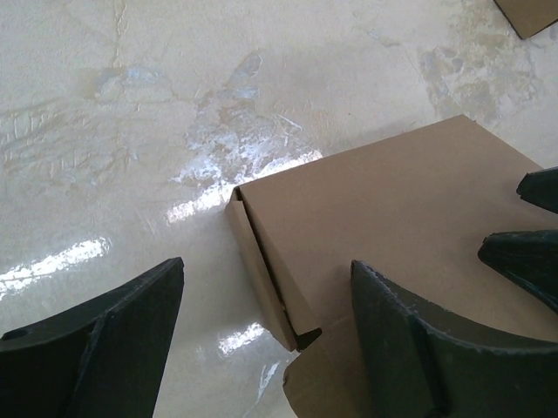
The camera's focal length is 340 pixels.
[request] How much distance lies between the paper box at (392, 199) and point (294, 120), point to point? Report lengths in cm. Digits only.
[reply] 11.2
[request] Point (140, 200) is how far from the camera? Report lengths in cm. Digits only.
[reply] 22.2
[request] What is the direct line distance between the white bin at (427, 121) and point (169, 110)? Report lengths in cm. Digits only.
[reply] White bin not visible.
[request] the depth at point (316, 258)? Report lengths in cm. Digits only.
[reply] 15.8
